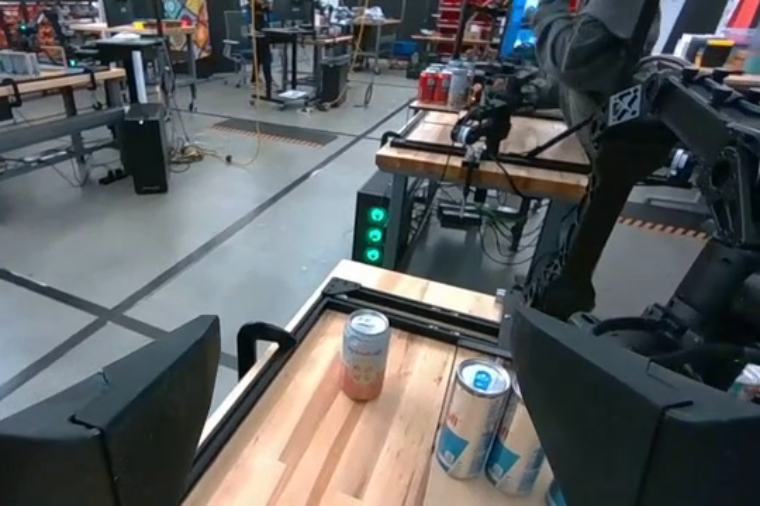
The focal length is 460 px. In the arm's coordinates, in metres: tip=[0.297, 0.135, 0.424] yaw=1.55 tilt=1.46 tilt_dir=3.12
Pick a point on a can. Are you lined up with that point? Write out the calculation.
Can: at (477, 391)
Going straight down, the gripper lands: below the image
Gap right in the image ≈ 0.155 m
Gap up in the image ≈ 0.252 m
Image right, in the arm's axes = (cos(yaw), sin(yaw)) = (cos(1.55), sin(1.55)) = (0.021, 1.000)
Image up, in the arm's axes = (-sin(yaw), cos(yaw)) = (-1.000, 0.021)
Move = gap right × image right + gap up × image up = 0.155 × (0.021, 1.000) + 0.252 × (-1.000, 0.021) = (-0.249, 0.160) m
New position = tip + move = (0.297, 0.135) + (-0.249, 0.160) = (0.048, 0.295) m
Length of the move = √((-0.249)² + 0.160²) = 0.296 m
Lined up (within 0.02 m)? 0.296 ≥ 0.02, so no
